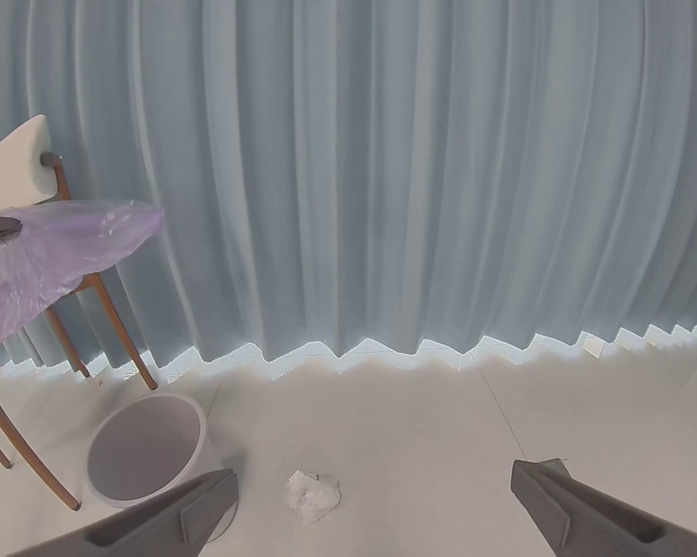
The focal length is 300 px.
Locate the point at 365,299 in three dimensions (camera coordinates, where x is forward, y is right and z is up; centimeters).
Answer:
(83.9, 4.6, -5.7)

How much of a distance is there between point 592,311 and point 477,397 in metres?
0.485

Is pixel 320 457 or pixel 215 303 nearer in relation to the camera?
pixel 320 457

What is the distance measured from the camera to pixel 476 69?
1.805 ft

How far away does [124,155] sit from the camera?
63.8 cm

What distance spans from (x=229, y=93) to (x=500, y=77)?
1.855 ft

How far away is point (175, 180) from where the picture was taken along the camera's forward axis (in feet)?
2.144

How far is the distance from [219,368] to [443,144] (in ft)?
2.852

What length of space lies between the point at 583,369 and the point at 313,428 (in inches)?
31.34

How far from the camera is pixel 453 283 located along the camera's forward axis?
77.6cm

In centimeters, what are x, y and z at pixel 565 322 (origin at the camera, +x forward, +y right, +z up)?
(78.2, 67.1, -11.8)

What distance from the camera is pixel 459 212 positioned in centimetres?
69.6

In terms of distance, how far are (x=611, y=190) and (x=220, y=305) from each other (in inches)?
43.72

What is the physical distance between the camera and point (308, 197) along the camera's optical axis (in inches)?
28.66

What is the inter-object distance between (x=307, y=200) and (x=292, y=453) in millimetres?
590

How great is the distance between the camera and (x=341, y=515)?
44.7cm

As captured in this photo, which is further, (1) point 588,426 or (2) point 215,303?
(2) point 215,303

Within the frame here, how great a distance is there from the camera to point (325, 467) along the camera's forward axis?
54.5cm

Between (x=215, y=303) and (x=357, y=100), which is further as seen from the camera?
(x=215, y=303)

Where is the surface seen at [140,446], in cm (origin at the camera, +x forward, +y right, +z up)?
(45.5, -41.2, -30.3)

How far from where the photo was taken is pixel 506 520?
388mm
